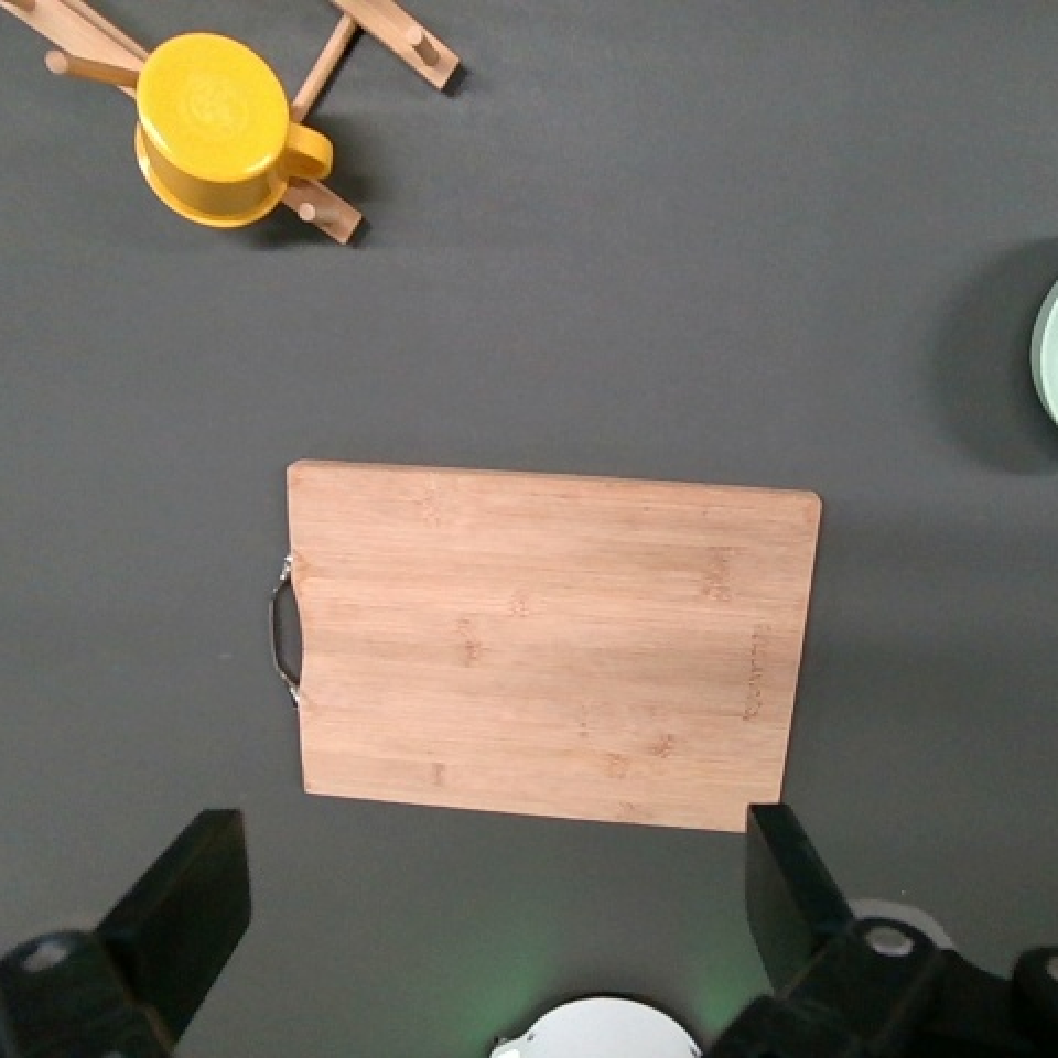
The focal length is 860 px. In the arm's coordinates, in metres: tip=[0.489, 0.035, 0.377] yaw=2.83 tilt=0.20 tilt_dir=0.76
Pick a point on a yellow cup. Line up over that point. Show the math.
Yellow cup: pixel (223, 131)
Going straight down, the gripper lands at: (594, 480)
Error right in the picture ≈ -0.165 m
Error up in the picture ≈ 0.186 m
Picture right, in the arm's axes = (cos(yaw), sin(yaw)) = (cos(2.83), sin(2.83)) = (-0.952, 0.307)
Picture up, in the arm's axes = (-sin(yaw), cos(yaw)) = (-0.307, -0.952)
Move = error right * picture right + error up * picture up = -0.165 * (-0.952, 0.307) + 0.186 * (-0.307, -0.952) = (0.100, -0.228) m
New position = tip + move = (0.489, 0.035) + (0.100, -0.228) = (0.589, -0.193) m
Length of the move = sqrt(0.100^2 + (-0.228)^2) = 0.249 m
Already lined up (within 0.02 m)? 0.249 >= 0.02, so no
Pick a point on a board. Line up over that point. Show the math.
Board: pixel (552, 646)
Going straight down, the gripper lands at: (594, 480)
Error right in the picture ≈ -0.028 m
Error up in the picture ≈ -0.110 m
Picture right, in the arm's axes = (cos(yaw), sin(yaw)) = (cos(2.83), sin(2.83)) = (-0.952, 0.307)
Picture up, in the arm's axes = (-sin(yaw), cos(yaw)) = (-0.307, -0.952)
Move = error right * picture right + error up * picture up = -0.028 * (-0.952, 0.307) + (-0.110) * (-0.307, -0.952) = (0.060, 0.096) m
New position = tip + move = (0.489, 0.035) + (0.060, 0.096) = (0.549, 0.131) m
Length of the move = sqrt(0.060^2 + 0.096^2) = 0.113 m
Already lined up (within 0.02 m)? 0.113 >= 0.02, so no
